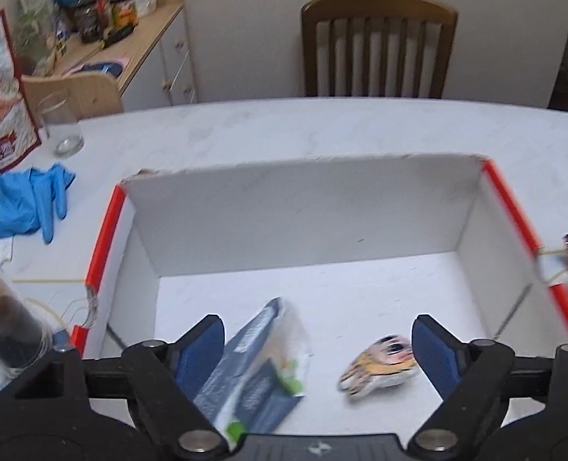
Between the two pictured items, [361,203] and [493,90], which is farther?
[493,90]

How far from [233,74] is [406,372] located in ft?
3.71

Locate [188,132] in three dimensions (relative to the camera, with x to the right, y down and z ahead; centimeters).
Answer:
(-12.9, -13.1, 52.1)

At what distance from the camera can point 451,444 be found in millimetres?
54

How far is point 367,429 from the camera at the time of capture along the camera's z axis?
0.815 feet

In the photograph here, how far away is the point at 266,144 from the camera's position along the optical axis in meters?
0.49

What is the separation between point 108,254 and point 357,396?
187mm

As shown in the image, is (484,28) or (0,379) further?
(484,28)

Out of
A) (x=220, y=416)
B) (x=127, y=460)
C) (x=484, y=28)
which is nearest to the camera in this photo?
(x=127, y=460)

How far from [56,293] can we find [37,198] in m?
0.12

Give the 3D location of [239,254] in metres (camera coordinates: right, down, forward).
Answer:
(-0.037, 0.020, 0.338)

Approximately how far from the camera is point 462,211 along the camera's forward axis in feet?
1.03

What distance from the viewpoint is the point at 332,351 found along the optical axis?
295 mm

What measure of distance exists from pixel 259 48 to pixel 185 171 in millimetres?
978

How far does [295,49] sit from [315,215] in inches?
38.35

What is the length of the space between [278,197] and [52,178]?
0.30 metres

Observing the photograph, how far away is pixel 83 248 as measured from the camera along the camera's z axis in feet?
1.26

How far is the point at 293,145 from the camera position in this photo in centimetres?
48.3

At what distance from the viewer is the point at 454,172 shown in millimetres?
286

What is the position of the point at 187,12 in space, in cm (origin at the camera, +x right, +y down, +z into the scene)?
(-29.1, -62.7, 102.4)

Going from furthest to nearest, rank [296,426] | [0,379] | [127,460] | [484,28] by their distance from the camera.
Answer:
1. [484,28]
2. [0,379]
3. [296,426]
4. [127,460]

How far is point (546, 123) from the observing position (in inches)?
20.29

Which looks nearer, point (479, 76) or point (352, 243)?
point (352, 243)
